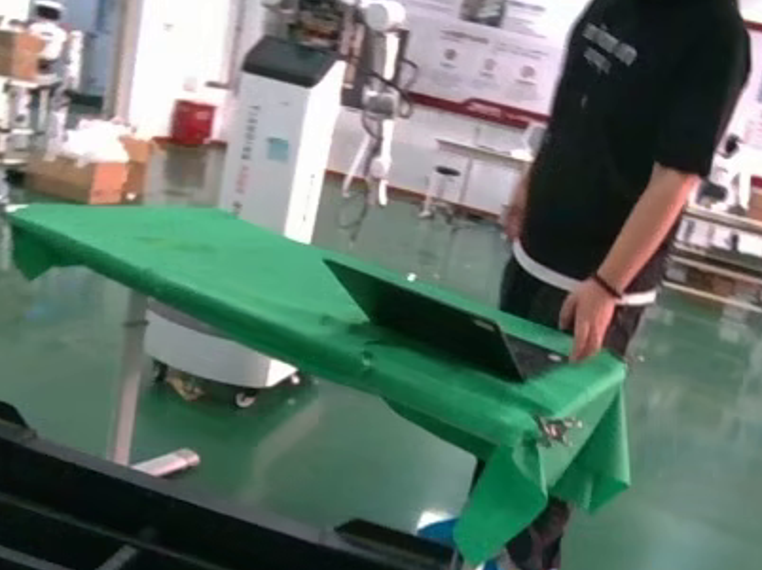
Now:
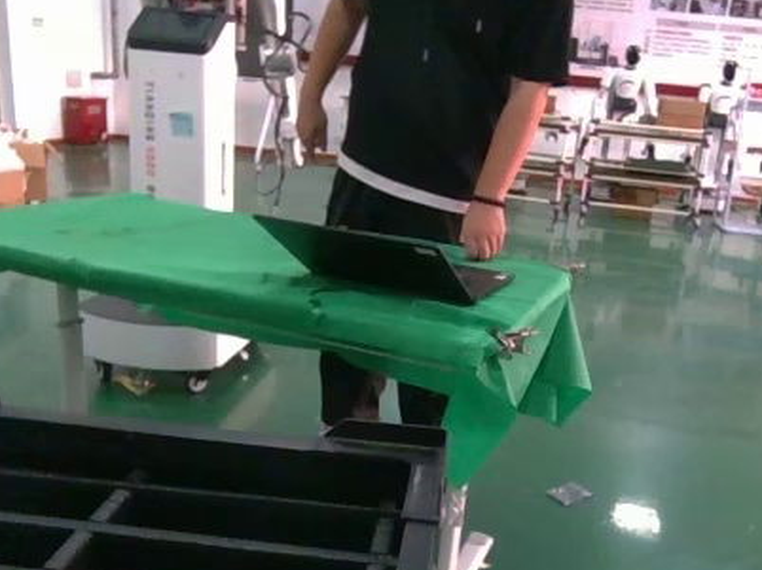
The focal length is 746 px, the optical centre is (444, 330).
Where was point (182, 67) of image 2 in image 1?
[288, 96]
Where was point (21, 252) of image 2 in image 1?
[102, 254]
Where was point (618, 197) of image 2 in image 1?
[694, 282]
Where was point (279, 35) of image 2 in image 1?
[385, 79]
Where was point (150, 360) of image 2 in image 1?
[204, 369]
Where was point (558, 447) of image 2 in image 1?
[587, 530]
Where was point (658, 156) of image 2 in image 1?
[742, 248]
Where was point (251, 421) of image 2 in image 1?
[288, 446]
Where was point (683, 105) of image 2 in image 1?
out of view
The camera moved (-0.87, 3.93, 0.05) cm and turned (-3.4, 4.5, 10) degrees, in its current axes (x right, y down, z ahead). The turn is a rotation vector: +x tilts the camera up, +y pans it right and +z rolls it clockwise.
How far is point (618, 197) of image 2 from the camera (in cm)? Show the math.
In image 1: (694, 282)
Lens distortion: small
With the camera's turn undone = (694, 282) rotated by (3.4, -4.5, -10) degrees = (617, 202)
Disparity in y = 202 - 197 = 5 px, too small to triangulate
Depth by eye ~ 658.1 cm
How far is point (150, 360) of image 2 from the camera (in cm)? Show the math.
In image 1: (204, 369)
Lens distortion: small
With the camera's turn undone = (204, 369) rotated by (3.4, -4.5, -10) degrees = (146, 373)
Disparity in y = 373 - 360 = 13 px
Pixels from centre = 373 - 330 = 43 px
Depth = (focal length * move down - pixels from centre * move ahead) / disparity = (746 * 3.93 - 43 * 0.05) / 13 = (2931.78 - 2.15) / 13 = 2929.63 / 13 = 225.4 cm
